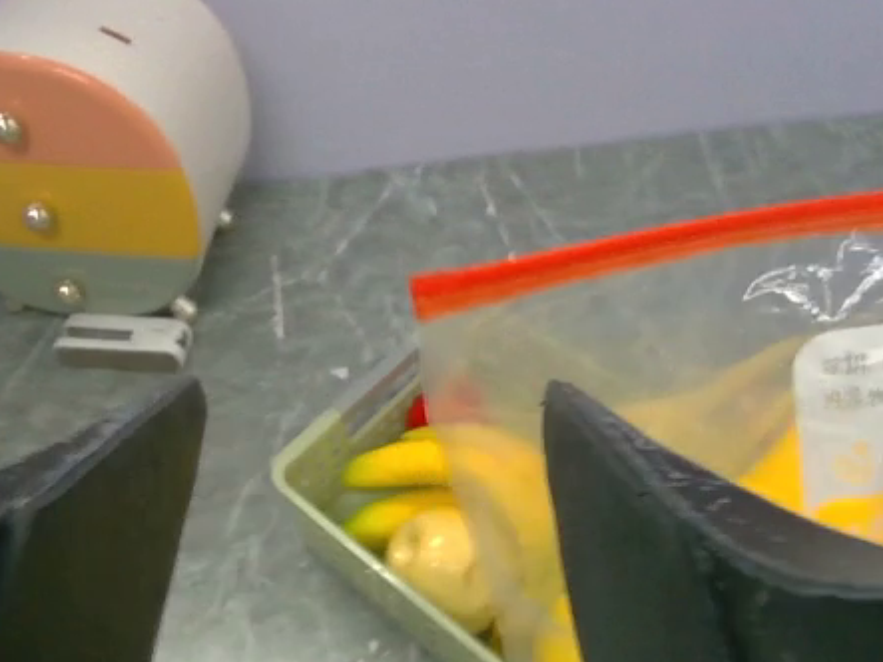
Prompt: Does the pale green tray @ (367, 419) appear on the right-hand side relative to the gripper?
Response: no

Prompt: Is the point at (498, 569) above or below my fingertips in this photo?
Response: below

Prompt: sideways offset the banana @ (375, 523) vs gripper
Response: left: 0.8 inches

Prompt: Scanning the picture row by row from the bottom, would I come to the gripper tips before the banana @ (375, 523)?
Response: no

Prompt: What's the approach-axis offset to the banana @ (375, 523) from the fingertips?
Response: about 5.2 inches

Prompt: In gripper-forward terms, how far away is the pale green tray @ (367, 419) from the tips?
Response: about 7.9 inches

